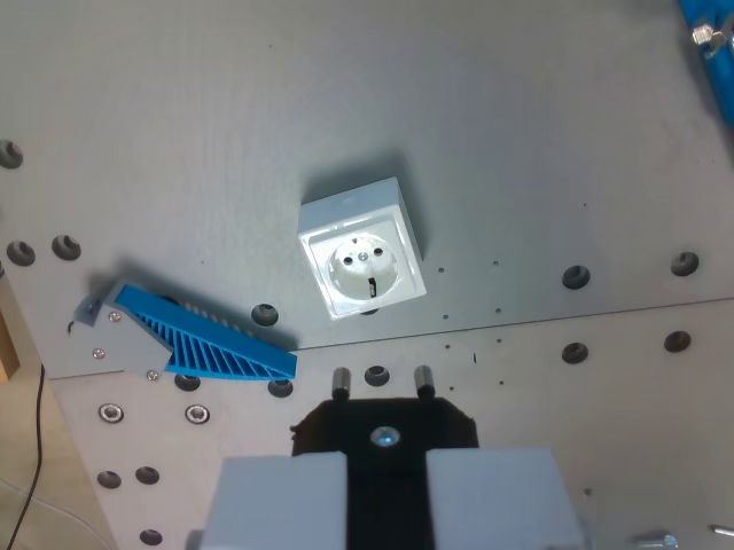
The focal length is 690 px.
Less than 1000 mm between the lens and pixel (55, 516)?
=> no
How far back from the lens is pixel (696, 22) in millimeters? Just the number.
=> 361
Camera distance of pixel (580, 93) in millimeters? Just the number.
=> 405
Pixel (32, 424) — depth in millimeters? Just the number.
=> 1765
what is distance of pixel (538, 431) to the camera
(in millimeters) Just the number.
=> 524
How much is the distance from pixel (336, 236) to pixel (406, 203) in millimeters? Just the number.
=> 66
